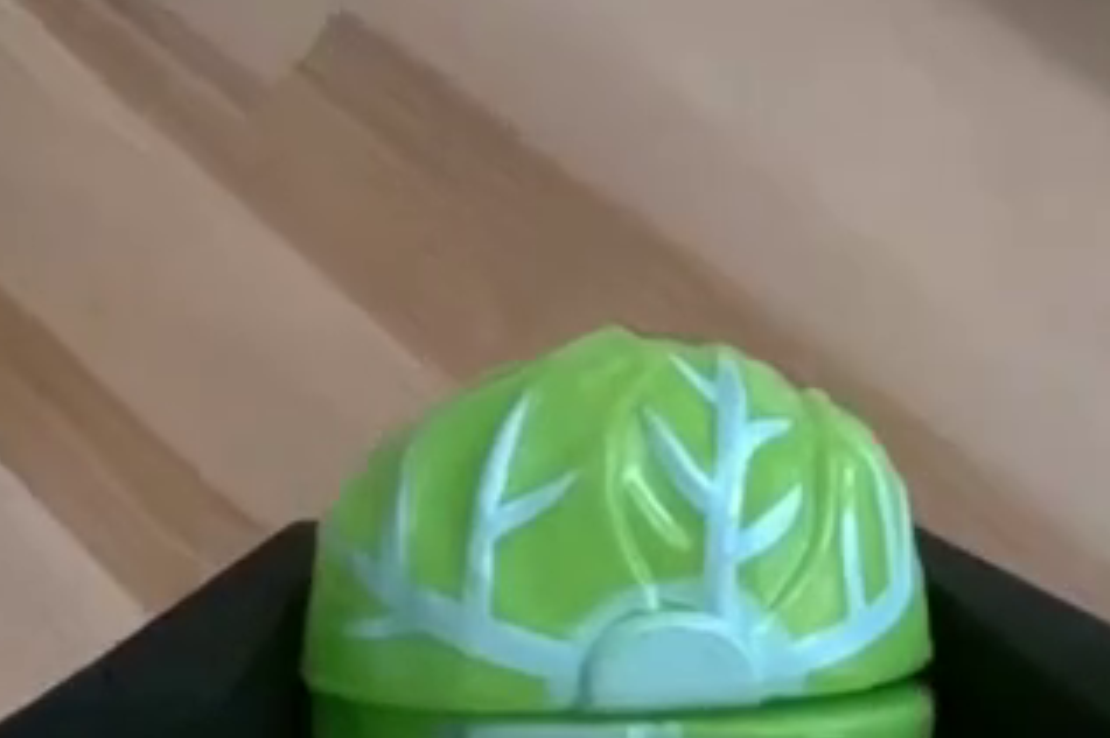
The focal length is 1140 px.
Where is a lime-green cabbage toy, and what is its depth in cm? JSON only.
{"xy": [625, 634], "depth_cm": 7.4}
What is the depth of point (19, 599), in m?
0.141
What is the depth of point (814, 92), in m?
0.134
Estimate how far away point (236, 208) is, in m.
0.143
